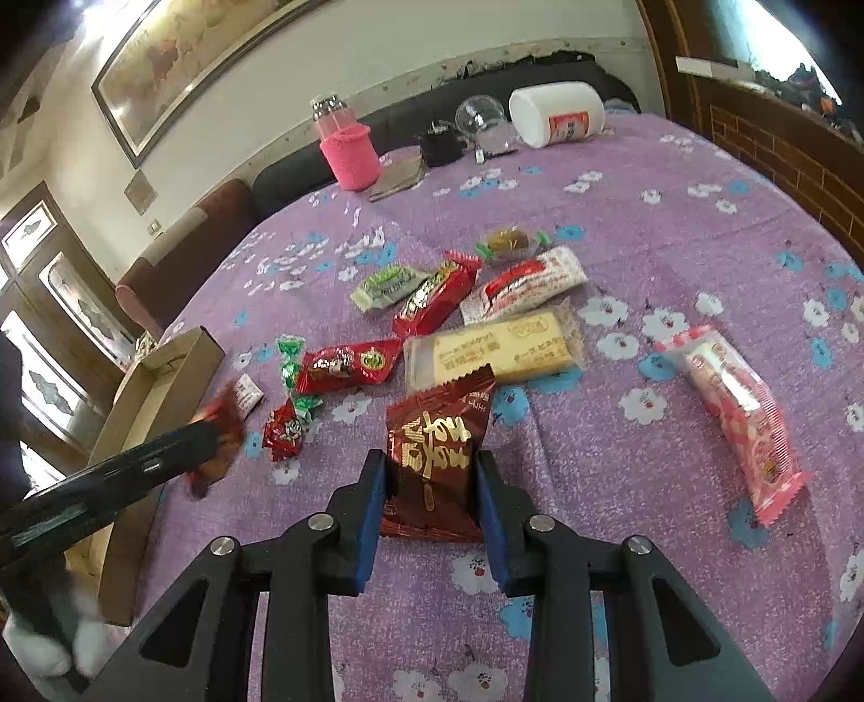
- Please say whether the red packet near (445,288) appears left or right of the cardboard box near (142,396) in the photo.
a: right
b: left
- a
- width of the red packet near (445,288) more than 6 cm?
a: Yes
b: No
- b
- How do I get the red packet near (445,288) to the location of the brown armchair near (169,271)? Answer in camera directions: left/right, up/down, forward/back.
a: 113.5 cm to the right / 39.2 cm down / 88.4 cm forward
b: 113.5 cm to the left / 39.2 cm down / 88.4 cm forward
c: 113.5 cm to the right / 39.2 cm up / 88.4 cm forward
d: 113.5 cm to the left / 39.2 cm up / 88.4 cm forward
- d
